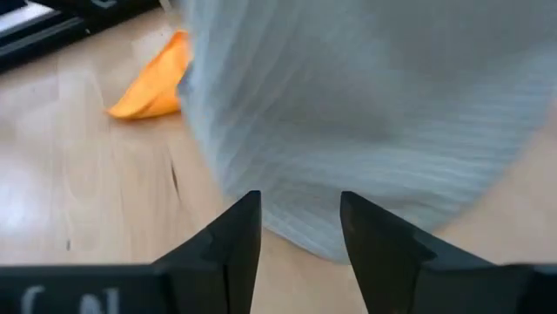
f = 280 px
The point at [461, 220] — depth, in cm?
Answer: 17.2 cm
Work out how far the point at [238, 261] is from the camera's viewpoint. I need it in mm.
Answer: 74 mm
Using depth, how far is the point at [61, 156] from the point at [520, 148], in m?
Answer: 0.369 m
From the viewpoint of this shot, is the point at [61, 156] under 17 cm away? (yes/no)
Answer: no
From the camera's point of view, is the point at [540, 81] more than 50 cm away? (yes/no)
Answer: no
